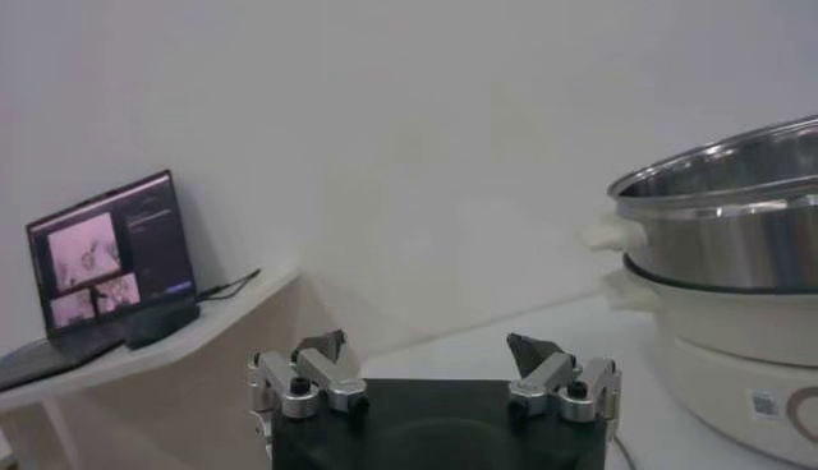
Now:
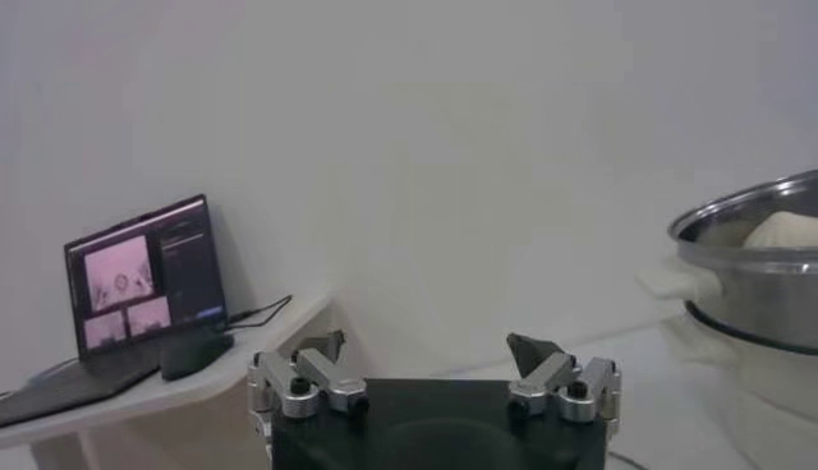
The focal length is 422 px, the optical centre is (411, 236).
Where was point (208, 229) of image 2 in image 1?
[175, 205]
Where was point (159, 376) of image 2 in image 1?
[123, 346]
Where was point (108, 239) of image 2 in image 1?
[71, 217]
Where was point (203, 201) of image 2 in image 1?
[169, 176]
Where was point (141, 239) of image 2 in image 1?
[106, 217]
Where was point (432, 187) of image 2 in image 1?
[397, 159]
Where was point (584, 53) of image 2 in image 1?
[542, 24]
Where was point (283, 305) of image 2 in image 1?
[251, 278]
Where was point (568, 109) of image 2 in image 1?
[526, 80]
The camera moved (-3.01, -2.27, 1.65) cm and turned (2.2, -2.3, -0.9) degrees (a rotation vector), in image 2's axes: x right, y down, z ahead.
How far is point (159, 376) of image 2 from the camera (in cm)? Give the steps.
In image 1: (123, 346)
Lens distortion: small
Without the rotation = (123, 346) rotated by (-2.2, 2.3, 0.9) degrees = (143, 356)
Disparity in y = 356 - 376 = -20 px
Pixels from centre = 356 - 236 = 120 px
Depth = (focal length * move down - pixels from centre * move ahead) / disparity = (422 * (-2.27) - 120 * 1.65) / (-20) = (-957.94 - 198) / (-20) = -1155.94 / (-20) = 57.8 cm
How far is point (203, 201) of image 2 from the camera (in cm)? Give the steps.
In image 1: (169, 176)
Lens distortion: small
Without the rotation = (169, 176) rotated by (-2.2, 2.3, 0.9) degrees = (193, 190)
Disparity in y = 190 - 201 = -11 px
Pixels from centre = 190 - 236 = -46 px
Depth = (focal length * move down - pixels from centre * move ahead) / disparity = (422 * (-2.27) - (-46) * 1.65) / (-11) = (-957.94 - (-75.9)) / (-11) = -882.04 / (-11) = 80.2 cm
